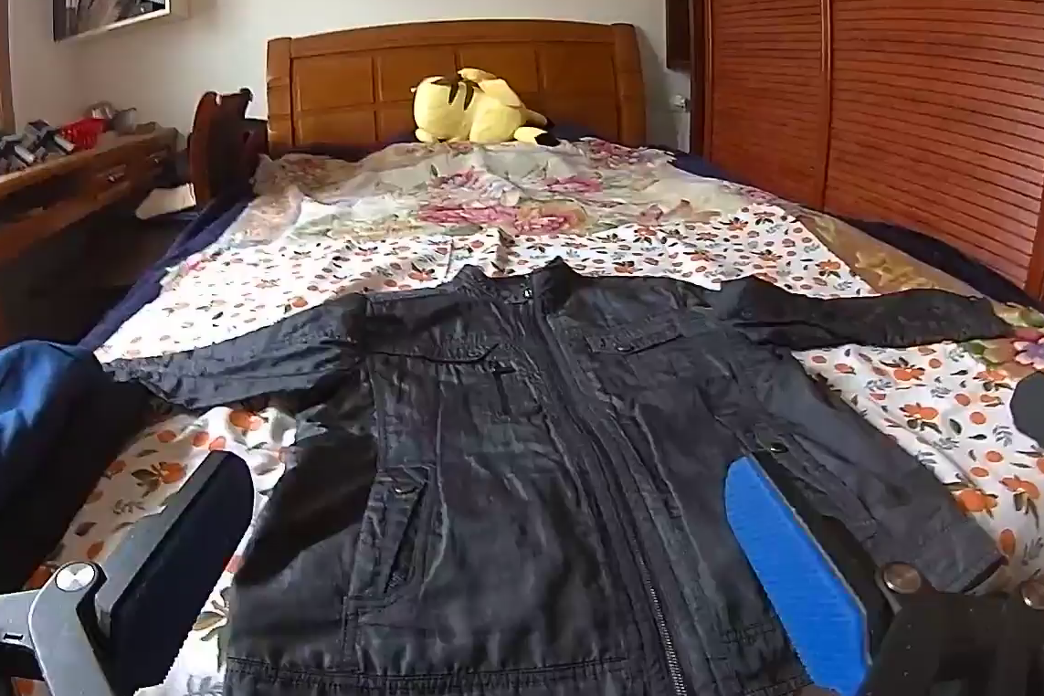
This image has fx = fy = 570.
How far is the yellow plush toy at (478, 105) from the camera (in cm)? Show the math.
True size ≈ 35.4 cm
Endpoints: (414, 105), (523, 105)
Apparent size = 523 − 414 = 109 px
Depth = focal length × true size / apparent size = 570 × 35.4 / 109 = 185.1 cm
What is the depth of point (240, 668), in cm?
21.7
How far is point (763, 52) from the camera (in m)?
1.349
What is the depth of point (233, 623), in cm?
23.9
